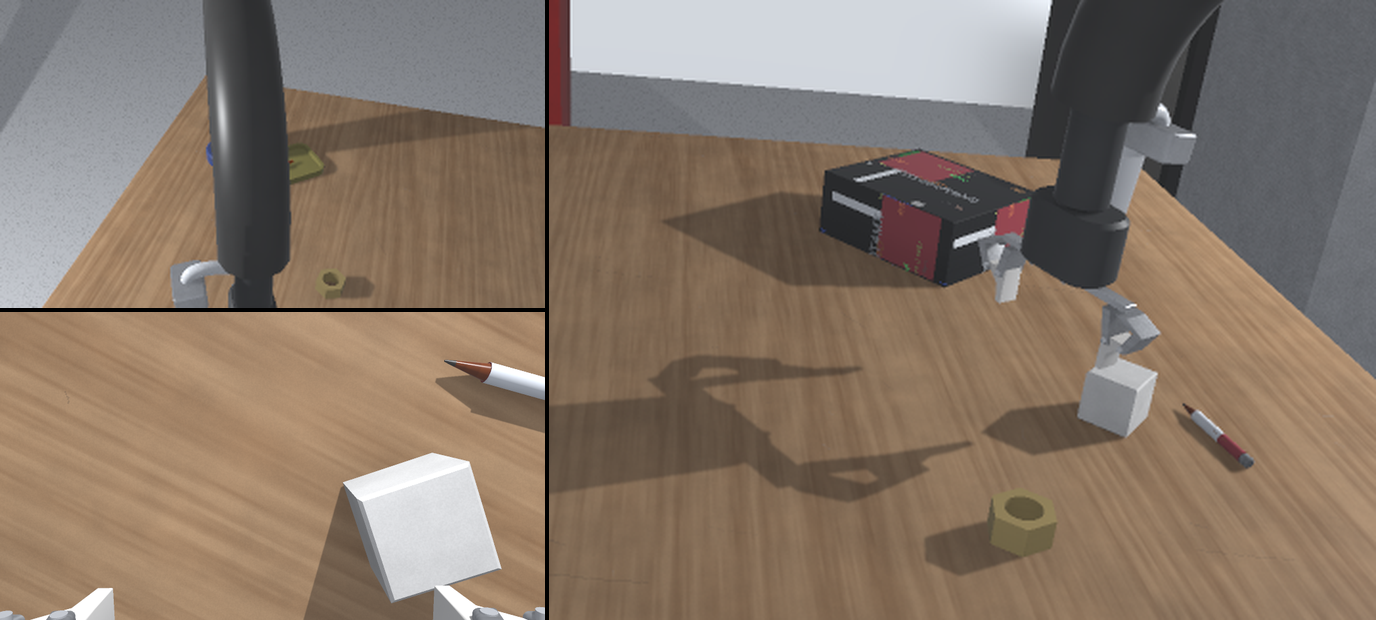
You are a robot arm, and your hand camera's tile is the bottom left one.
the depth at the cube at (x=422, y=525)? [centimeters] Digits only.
14.9

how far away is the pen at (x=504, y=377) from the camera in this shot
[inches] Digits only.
6.8

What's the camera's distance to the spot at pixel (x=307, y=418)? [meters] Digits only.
0.187

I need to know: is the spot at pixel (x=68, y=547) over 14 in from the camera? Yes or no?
no

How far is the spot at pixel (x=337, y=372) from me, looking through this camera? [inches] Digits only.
7.3

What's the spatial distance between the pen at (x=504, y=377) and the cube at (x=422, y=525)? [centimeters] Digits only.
7.5

